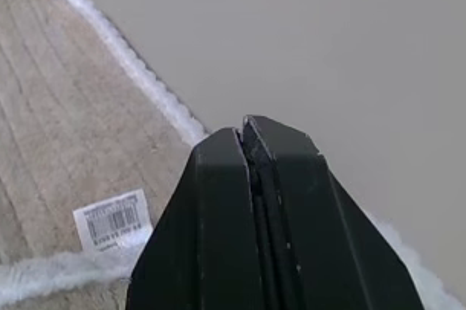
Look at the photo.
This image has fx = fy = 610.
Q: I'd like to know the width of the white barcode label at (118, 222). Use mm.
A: 25 millimeters
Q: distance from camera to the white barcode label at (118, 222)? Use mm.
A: 205 millimeters
